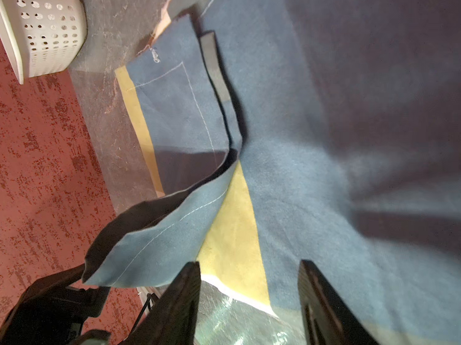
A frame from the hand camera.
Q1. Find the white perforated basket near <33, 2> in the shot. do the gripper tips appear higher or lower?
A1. lower

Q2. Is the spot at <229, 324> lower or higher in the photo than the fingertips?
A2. lower

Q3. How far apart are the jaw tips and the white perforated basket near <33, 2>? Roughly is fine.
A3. 39 centimetres

